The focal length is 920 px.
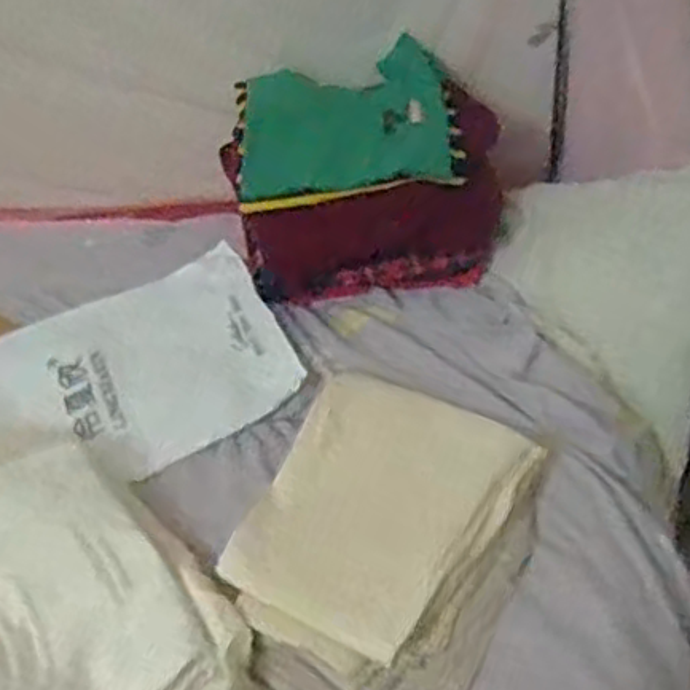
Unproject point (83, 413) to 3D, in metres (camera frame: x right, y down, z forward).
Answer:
(-0.314, 0.080, 1.129)

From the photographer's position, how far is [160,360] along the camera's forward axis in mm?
1167

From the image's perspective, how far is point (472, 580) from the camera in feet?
2.89

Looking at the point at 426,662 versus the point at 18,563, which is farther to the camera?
the point at 18,563

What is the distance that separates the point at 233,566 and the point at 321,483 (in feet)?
0.39

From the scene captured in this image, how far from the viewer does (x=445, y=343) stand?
3.615ft

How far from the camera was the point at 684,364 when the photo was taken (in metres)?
1.10

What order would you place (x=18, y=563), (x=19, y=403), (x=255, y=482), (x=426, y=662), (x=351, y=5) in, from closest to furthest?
(x=426, y=662) < (x=18, y=563) < (x=255, y=482) < (x=19, y=403) < (x=351, y=5)

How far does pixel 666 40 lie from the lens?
1332 millimetres

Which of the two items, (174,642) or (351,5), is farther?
(351,5)

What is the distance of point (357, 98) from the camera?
127.1 centimetres

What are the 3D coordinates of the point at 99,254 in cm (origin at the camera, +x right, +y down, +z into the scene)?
(-36.7, -13.8, 138.1)

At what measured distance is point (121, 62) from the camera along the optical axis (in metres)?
1.39

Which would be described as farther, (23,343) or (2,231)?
(2,231)

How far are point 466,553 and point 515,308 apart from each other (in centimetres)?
36.1

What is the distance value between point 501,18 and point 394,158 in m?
0.32

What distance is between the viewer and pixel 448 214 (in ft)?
3.89

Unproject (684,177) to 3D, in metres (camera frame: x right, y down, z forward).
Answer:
(0.410, -0.202, 1.086)

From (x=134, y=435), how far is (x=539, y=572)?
49.2cm

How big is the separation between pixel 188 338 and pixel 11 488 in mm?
305

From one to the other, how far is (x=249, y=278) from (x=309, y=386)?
0.639 feet

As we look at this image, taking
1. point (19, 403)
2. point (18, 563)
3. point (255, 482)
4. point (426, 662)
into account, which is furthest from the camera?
point (19, 403)

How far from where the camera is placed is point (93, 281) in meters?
1.34
